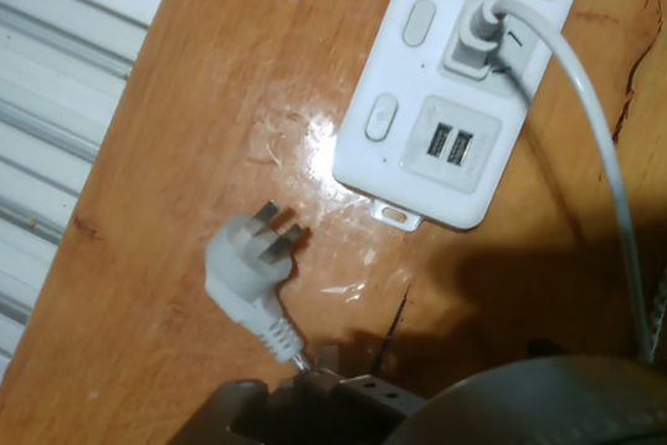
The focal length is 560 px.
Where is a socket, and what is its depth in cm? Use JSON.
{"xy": [434, 119], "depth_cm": 23.3}
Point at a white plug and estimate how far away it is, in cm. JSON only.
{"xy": [249, 260], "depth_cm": 23.9}
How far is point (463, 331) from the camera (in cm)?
26.3
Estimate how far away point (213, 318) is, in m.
0.275
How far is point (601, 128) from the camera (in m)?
0.160
